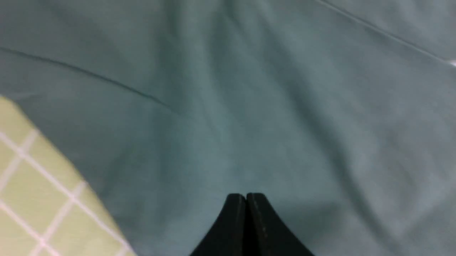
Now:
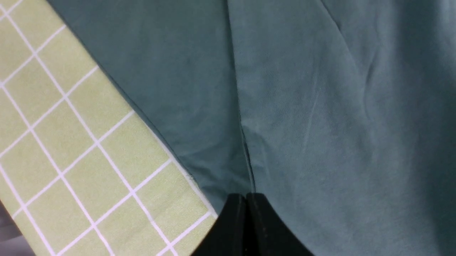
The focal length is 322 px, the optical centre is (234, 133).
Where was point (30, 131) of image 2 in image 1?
out of view
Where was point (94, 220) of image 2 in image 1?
[41, 240]
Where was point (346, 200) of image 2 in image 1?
[298, 159]
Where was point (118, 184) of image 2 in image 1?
[56, 196]
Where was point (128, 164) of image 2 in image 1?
[62, 172]
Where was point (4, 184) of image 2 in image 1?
out of view
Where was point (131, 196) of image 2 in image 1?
[74, 205]
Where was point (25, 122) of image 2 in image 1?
out of view
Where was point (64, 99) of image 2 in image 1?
out of view
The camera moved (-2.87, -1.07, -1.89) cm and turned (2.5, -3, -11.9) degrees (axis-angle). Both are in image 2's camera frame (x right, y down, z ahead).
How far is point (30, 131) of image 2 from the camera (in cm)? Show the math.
Match in image 1: out of view, so can't triangulate
Depth ≈ 26.7 cm
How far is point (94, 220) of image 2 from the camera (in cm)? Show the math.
Match in image 1: (41, 240)
Lens distortion: small
Without the rotation = (41, 240) rotated by (-2.5, 3, 11.9) degrees = (42, 212)
Disparity in x = 42 − 94 = -52 px
Pixels from centre = 42 − 234 = -192 px
Depth = (focal length × move right − pixels from centre × move ahead) / disparity = (322 × (-2.87) − (-192) × (-1.89)) / (-52) = (-924.14 − 362.88) / (-52) = -1287.02 / (-52) = 24.8 cm
